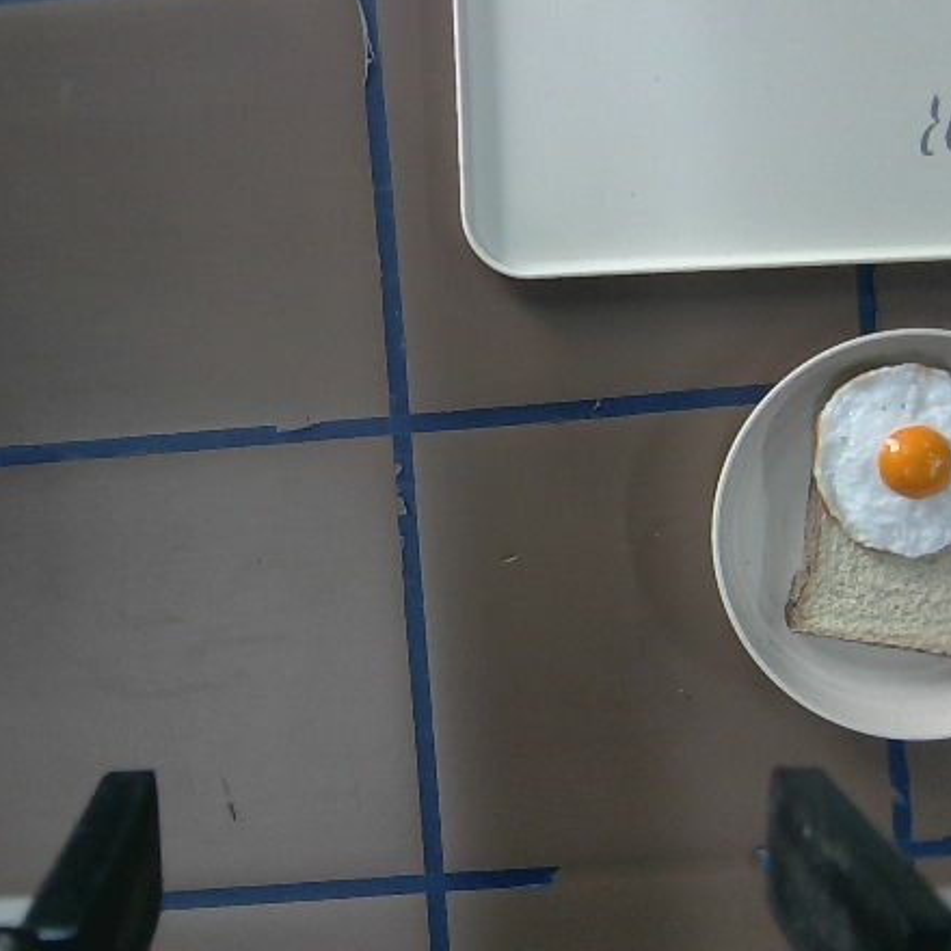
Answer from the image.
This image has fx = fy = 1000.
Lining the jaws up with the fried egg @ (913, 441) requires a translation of nine inches to the right and one inch up.
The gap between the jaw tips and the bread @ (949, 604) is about seventeen inches.
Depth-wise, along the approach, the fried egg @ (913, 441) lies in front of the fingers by thirteen inches.
